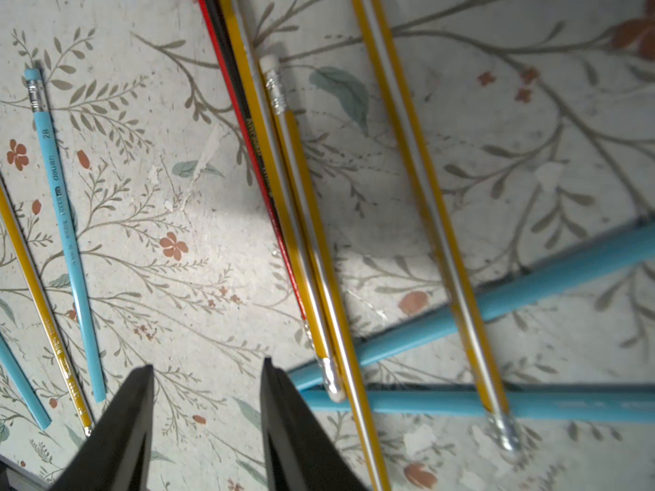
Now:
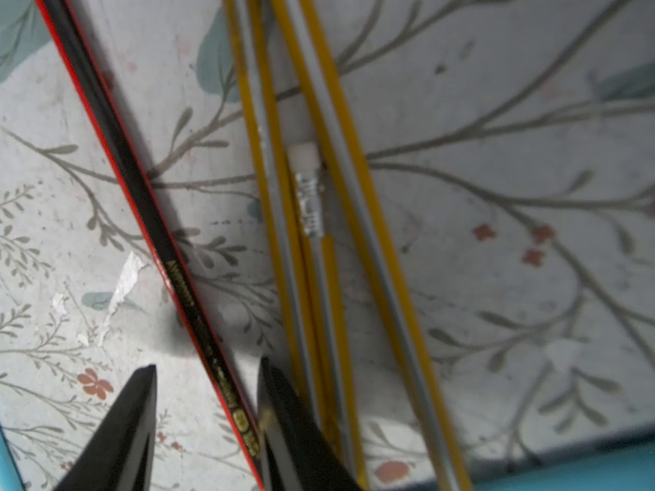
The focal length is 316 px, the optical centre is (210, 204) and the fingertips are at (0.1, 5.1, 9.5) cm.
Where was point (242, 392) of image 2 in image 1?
[290, 238]
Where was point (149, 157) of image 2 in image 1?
[241, 42]
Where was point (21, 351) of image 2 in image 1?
[117, 222]
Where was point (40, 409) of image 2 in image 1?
[124, 276]
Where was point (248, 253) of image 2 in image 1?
[307, 115]
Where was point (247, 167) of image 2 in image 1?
[311, 44]
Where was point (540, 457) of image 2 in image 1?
[532, 269]
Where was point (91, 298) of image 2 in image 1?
[180, 168]
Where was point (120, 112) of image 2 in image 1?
[224, 8]
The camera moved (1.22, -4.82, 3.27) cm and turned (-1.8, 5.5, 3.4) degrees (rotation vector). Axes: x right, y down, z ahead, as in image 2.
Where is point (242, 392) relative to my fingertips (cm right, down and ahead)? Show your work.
In image 1: (290, 238)
Lens distortion: small
With the camera's turn undone = (290, 238) rotated by (1.8, -5.5, -3.4) degrees = (260, 224)
Parallax in y = 224 - 392 = -168 px
Pixels from centre = 224 - 204 = 20 px
Depth = (focal length * move down - pixels from centre * move ahead) / parallax = (316 * (-4.82) - 20 * 3.27) / (-168) = (-1523.12 - 65.4) / (-168) = -1588.52 / (-168) = 9.5 cm
Right of the camera ≈ 1.0 cm
Down from the camera ≈ 5.2 cm
Offset = (right, down, depth) - fingertips = (1.0, 5.2, 9.5) - (0.1, 5.1, 9.5) = (0.9, 0.1, 0.0) cm
Between the fingers? yes
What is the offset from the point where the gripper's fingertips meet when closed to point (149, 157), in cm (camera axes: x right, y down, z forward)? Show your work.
In image 1: (241, 42)
Lens distortion: small, but non-square pixels can throw off triangulation
Depth ≈ 8.4 cm
Right of the camera = (x - centre x) * depth / focal length = (149 - 210) * 8.4 / 316 = -1.6 cm
Down from the camera = (y - centre y) * depth / focal length = (157 - 204) * 8.4 / 316 = -1.2 cm
Offset = (right, down, depth) - fingertips = (-1.6, -1.2, 8.4) - (0.1, 5.1, 9.5) = (-1.7, -6.3, -1.1) cm
Between the fingers? no
